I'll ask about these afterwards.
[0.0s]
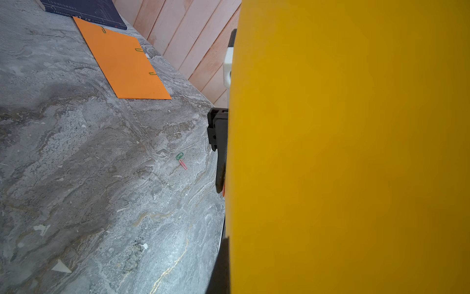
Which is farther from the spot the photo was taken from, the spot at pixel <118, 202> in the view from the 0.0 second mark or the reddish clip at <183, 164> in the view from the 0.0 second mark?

the reddish clip at <183, 164> in the view from the 0.0 second mark

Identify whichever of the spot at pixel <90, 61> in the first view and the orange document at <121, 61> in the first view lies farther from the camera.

the orange document at <121, 61> in the first view

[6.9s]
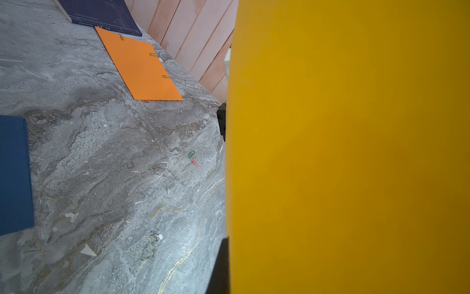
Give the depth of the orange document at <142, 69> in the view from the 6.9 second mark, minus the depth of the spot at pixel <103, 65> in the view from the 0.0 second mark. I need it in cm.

8.2 centimetres

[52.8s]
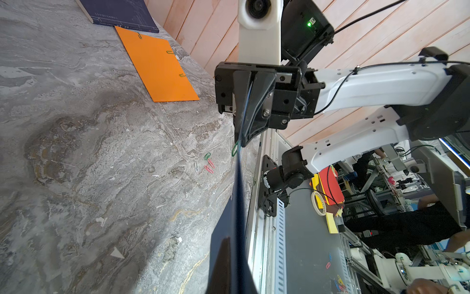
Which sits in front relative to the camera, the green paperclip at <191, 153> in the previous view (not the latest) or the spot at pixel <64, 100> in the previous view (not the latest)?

the spot at pixel <64, 100> in the previous view (not the latest)

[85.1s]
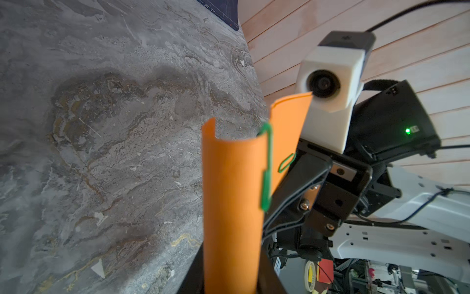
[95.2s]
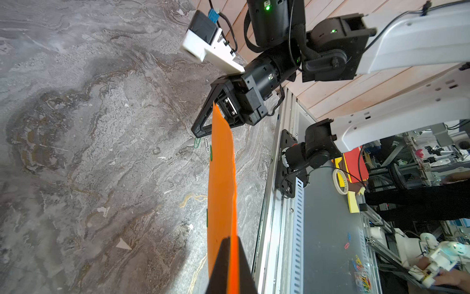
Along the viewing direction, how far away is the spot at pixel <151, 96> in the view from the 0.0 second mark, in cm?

~41.5 centimetres

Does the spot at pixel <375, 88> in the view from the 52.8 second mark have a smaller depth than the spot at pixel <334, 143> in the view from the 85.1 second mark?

no

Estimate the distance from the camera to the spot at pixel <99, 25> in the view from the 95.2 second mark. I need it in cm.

~28.5 centimetres

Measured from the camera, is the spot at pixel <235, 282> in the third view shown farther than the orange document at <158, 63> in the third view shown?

no

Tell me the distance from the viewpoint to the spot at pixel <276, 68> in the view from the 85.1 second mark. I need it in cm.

~55.8 centimetres

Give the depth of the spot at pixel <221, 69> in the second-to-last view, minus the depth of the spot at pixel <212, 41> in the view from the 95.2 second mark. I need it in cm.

18.4 centimetres

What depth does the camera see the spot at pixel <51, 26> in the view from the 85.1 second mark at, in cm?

~17.0 centimetres

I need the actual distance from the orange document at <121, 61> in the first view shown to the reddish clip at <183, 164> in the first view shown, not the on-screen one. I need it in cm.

~28.8 centimetres

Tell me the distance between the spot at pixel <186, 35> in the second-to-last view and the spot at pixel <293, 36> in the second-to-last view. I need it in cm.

~35.3 centimetres

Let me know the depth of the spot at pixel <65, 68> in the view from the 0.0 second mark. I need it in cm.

~30.7 centimetres

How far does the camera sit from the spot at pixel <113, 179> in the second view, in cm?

~27.2 centimetres

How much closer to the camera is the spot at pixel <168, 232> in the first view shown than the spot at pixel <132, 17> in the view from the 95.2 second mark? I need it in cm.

4.7 centimetres

